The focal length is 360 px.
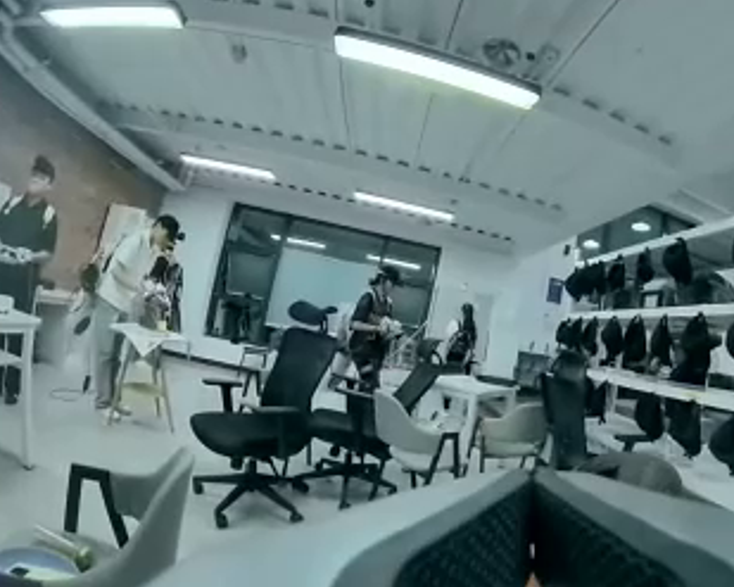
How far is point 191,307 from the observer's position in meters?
5.883

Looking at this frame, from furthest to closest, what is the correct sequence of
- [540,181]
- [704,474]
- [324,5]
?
1. [540,181]
2. [324,5]
3. [704,474]

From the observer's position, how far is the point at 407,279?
5580 millimetres

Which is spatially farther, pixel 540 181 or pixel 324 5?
pixel 540 181

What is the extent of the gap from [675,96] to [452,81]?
147.8cm

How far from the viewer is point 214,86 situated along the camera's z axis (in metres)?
3.357

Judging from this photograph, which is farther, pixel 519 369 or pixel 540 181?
pixel 519 369

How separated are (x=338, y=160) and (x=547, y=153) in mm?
2310

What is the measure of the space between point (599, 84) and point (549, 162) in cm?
121.8

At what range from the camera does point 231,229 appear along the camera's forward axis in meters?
5.937

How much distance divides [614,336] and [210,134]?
4.625m

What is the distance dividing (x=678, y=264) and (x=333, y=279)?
4.858 meters

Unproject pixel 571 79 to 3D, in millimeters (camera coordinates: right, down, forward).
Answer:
(1206, -1446, 1863)

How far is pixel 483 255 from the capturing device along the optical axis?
16.803ft

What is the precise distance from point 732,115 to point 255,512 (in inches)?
151.91

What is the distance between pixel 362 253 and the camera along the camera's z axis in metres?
5.674

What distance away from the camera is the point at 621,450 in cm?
142.7

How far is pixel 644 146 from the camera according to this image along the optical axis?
1.952 meters

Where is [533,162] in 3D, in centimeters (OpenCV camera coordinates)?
(151.3, -129.9, 307.4)

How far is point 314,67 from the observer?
2.717m

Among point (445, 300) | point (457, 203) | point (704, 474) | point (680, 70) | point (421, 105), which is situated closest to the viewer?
point (704, 474)

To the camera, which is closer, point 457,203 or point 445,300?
point 457,203

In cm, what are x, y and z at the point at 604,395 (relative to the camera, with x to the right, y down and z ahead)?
(140.3, 65.8, 180.6)
